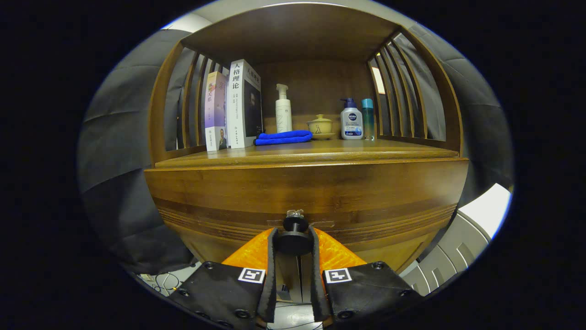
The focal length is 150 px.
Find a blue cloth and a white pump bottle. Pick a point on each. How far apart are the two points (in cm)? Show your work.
Blue cloth: pixel (294, 136), depth ≈ 34.3 cm
White pump bottle: pixel (281, 103), depth ≈ 37.3 cm
Difference across the image ≈ 12.5 cm
Depth difference = 37.3 - 34.3 = 3.0 cm
Distance = √(difference across the image² + depth difference²) = √(12.5² + 3.0²) = 12.9 cm
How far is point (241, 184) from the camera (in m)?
0.17
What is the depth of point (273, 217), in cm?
17.2
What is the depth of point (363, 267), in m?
0.06
